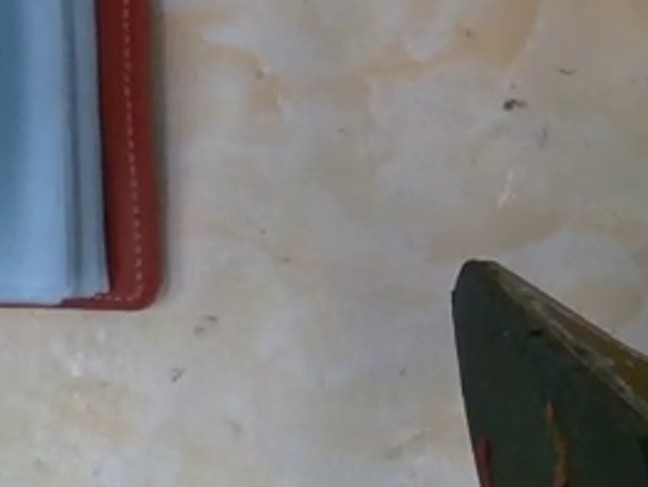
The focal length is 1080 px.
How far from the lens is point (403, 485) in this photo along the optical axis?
0.23 m

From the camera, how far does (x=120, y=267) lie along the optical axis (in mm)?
241

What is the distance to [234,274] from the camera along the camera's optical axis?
24.0 cm

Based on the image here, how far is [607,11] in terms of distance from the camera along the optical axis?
0.694 ft

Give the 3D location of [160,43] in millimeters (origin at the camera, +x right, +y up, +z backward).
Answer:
(-38, 46, -243)

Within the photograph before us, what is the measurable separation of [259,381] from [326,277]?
0.092 ft

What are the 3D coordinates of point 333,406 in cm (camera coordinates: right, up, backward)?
(0.1, -3.4, -23.4)

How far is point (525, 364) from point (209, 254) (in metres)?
0.13

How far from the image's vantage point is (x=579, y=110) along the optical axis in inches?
8.43

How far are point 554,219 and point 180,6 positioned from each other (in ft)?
0.31

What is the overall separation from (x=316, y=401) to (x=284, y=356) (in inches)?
0.46

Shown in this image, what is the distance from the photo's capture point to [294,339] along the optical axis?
0.24 metres

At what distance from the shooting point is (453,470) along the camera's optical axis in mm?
226

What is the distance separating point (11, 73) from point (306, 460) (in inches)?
4.16

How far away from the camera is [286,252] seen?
0.773 feet

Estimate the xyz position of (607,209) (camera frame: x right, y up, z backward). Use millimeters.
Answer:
(54, 7, -214)

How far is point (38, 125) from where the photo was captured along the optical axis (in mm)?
228
